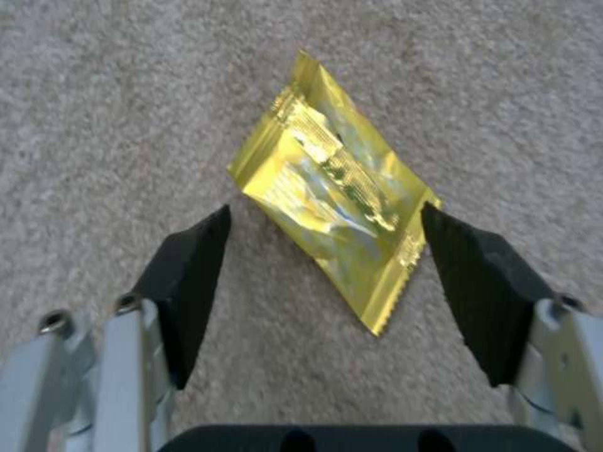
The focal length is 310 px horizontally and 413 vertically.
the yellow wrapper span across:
50 millimetres.
